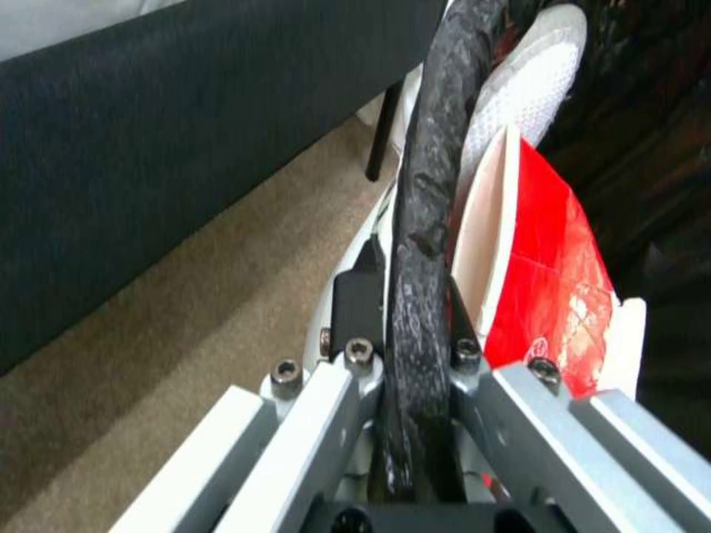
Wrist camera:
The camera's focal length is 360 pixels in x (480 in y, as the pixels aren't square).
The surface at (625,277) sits 23.1 centimeters from the camera.
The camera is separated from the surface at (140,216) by 25.6 centimeters.
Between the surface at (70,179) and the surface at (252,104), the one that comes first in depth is the surface at (70,179).
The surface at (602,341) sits 17.7 centimeters from the camera.
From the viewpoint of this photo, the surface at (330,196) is 61.5 centimeters away.
